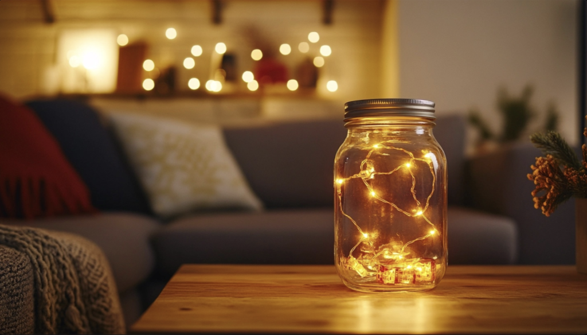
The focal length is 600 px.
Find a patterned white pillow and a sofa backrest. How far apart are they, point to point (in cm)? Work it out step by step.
Patterned white pillow: at (183, 164), depth ≈ 143.6 cm
Sofa backrest: at (313, 156), depth ≈ 154.8 cm
Gap across the image ≈ 31.8 cm
Depth gap = 154.8 - 143.6 = 11.2 cm
Distance = sqrt(gap across the image^2 + depth gap^2) = sqrt(31.8^2 + 11.2^2) = 33.7 cm
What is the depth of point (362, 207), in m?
0.698
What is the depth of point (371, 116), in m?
0.678
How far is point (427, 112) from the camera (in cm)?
68.4
